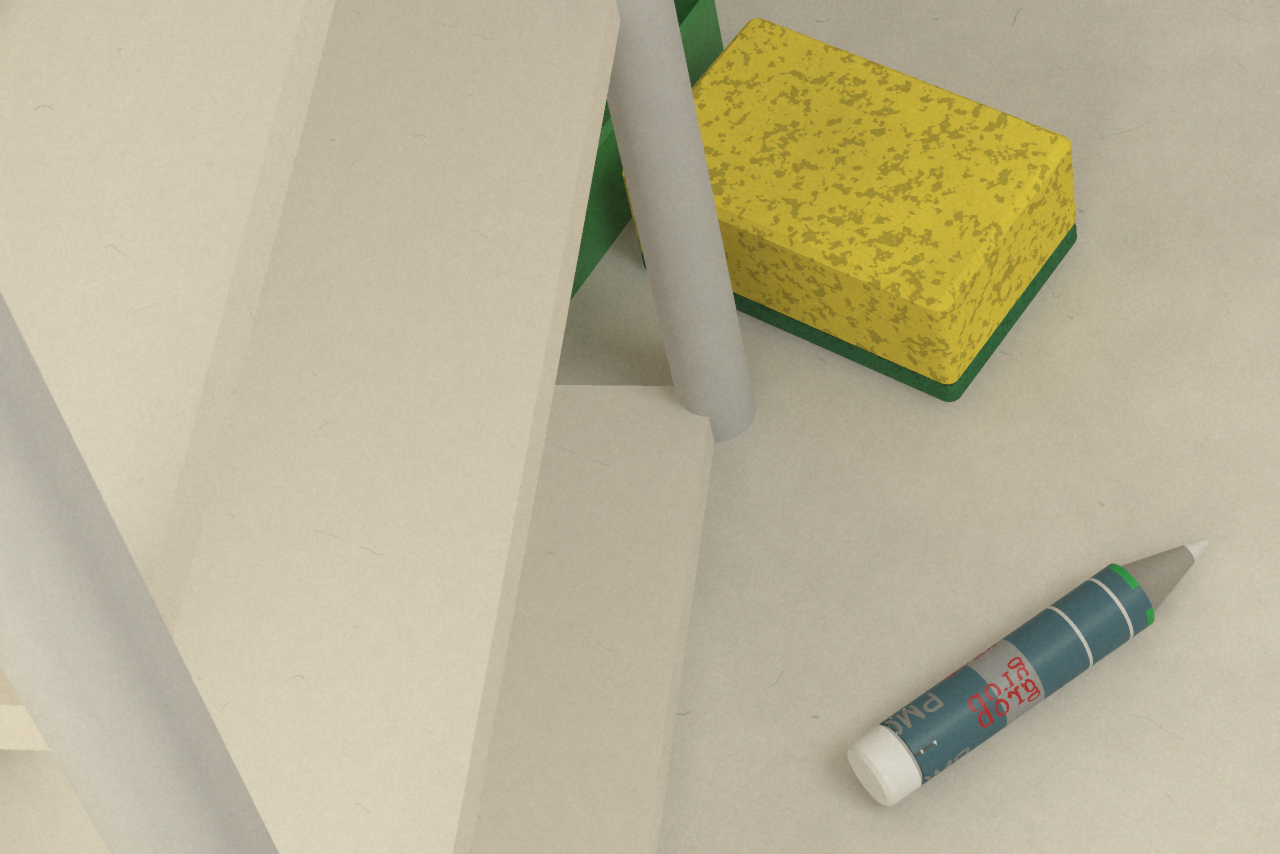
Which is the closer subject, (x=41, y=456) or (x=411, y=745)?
(x=41, y=456)

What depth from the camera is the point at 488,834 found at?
26.66 inches

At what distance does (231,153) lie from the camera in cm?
41.0

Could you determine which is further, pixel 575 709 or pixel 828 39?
pixel 828 39

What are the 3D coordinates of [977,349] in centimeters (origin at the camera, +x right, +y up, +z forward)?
(8.0, 1.8, 73.7)

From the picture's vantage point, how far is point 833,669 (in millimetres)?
701

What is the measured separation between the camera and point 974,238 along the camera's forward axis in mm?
721

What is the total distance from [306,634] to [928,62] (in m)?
0.327

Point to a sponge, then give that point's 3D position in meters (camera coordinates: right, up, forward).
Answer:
(878,206), at (0.056, 0.052, 0.732)

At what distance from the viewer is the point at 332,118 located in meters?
0.612

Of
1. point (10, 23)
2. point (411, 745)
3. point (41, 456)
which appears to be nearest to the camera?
point (41, 456)

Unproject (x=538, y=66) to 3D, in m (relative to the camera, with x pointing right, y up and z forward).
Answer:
(-0.020, 0.071, 0.612)

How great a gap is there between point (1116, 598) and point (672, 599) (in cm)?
10.0

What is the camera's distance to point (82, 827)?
522 mm

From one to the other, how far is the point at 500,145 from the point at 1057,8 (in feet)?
0.844

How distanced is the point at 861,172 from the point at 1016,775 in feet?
0.499

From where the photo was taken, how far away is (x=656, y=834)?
2.229ft

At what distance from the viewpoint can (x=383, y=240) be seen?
591 millimetres
